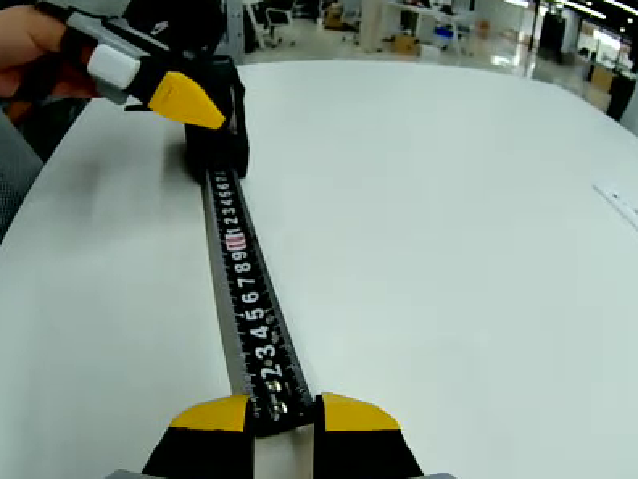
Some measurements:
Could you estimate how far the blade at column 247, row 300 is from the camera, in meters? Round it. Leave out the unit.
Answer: 0.15
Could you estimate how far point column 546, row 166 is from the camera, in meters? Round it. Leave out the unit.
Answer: 0.31
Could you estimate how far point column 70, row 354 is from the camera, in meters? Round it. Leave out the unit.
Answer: 0.14
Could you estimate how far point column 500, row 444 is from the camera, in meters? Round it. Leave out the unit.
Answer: 0.12
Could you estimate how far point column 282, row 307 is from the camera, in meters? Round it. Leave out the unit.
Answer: 0.17
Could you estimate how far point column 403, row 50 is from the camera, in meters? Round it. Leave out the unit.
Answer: 3.84
